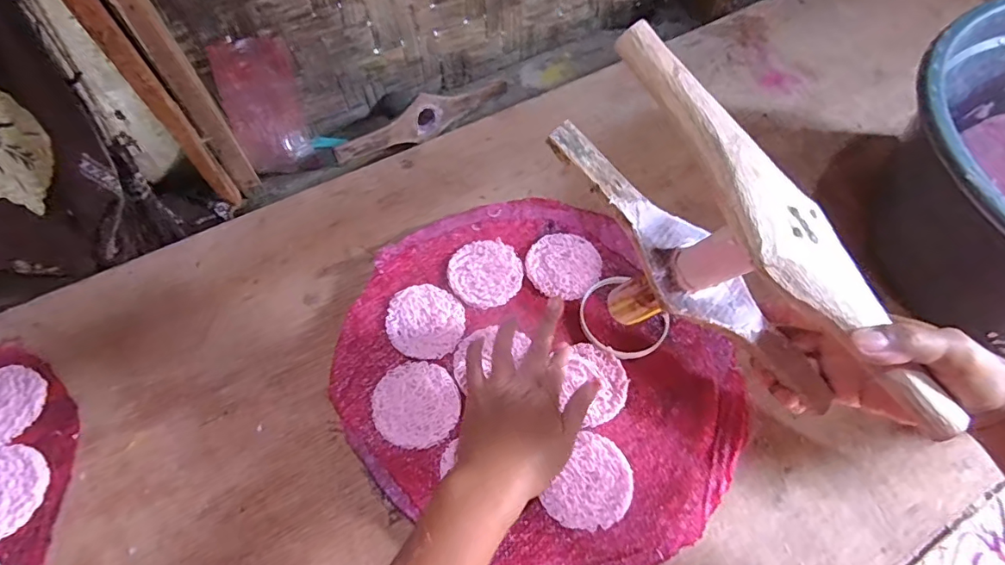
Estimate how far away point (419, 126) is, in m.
0.725
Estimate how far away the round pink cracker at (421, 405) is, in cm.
46.7
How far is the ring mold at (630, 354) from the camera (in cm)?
50.9
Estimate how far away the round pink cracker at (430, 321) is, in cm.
50.8
